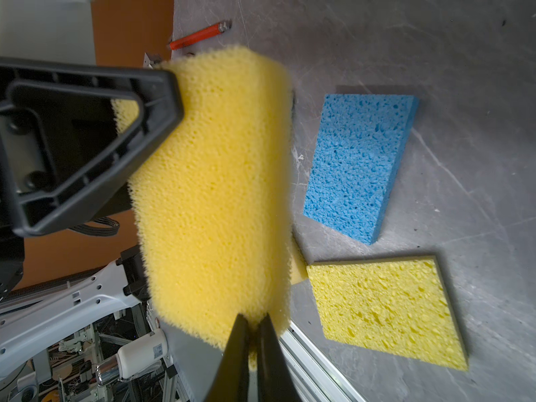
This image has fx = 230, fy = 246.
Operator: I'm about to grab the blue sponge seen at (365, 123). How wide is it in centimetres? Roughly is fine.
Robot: Something like 7 centimetres.
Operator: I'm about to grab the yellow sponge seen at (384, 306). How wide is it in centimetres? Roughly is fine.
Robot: Something like 8 centimetres.
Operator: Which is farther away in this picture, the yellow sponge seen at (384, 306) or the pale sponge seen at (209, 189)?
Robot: Farther: the yellow sponge
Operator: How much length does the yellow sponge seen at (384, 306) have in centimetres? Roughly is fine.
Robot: Probably 12 centimetres.
